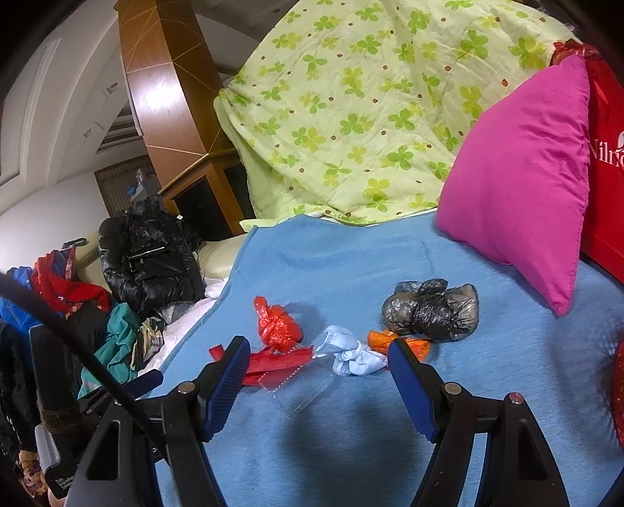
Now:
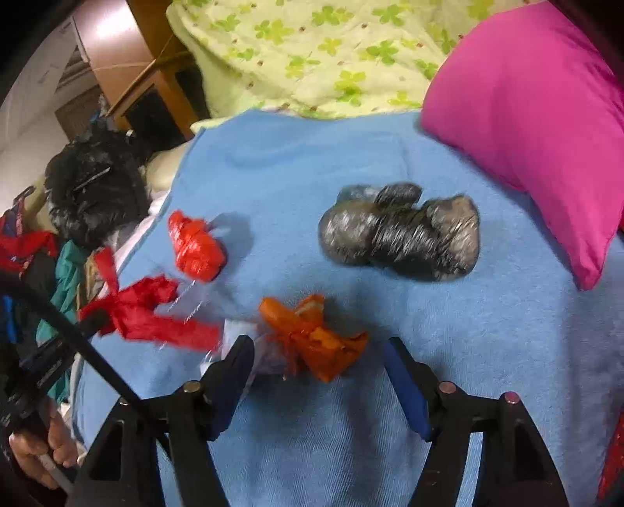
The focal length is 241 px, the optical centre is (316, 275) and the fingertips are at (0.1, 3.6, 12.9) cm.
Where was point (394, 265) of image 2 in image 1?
[426, 330]
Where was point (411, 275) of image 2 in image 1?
[436, 336]
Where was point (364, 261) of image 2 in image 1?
[409, 329]
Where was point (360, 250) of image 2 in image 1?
[406, 322]
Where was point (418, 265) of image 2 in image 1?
[440, 329]
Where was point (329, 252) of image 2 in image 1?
[388, 324]
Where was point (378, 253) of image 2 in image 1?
[416, 323]
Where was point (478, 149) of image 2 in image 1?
[477, 242]
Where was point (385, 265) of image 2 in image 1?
[421, 331]
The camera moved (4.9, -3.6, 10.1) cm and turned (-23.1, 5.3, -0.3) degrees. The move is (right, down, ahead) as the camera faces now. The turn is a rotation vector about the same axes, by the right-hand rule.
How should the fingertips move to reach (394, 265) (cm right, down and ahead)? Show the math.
In image 1: (426, 330)
Lens distortion: too large to triangulate
Depth by eye ~ 15.0 cm
Right of the camera ~ 5.1 cm
Down from the camera ~ -0.7 cm
From the fingertips = (right, down, depth) - fingertips = (5.1, -0.7, 15.0) - (0.1, 3.6, 12.9) = (5.0, -4.3, 2.1) cm
Between the fingers? no
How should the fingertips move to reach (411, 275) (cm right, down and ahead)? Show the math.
In image 1: (436, 336)
Lens distortion: too large to triangulate
Depth by eye ~ 15.1 cm
Right of the camera ~ 6.3 cm
Down from the camera ~ 0.0 cm
From the fingertips = (right, down, depth) - fingertips = (6.3, 0.0, 15.1) - (0.1, 3.6, 12.9) = (6.2, -3.6, 2.2) cm
Between the fingers? no
